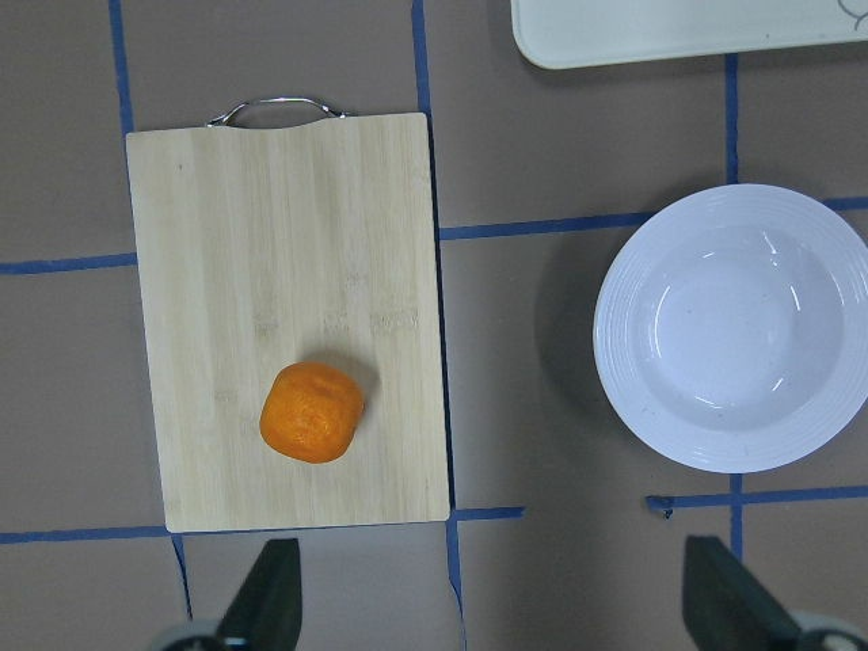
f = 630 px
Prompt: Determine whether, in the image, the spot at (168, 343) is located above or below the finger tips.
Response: Above

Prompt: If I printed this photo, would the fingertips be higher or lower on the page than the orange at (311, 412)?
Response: Lower

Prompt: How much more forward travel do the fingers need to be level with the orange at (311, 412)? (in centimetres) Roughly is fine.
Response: Around 29 cm

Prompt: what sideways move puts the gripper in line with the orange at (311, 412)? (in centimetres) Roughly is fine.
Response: 11 cm left

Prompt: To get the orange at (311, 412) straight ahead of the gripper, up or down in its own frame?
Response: Down

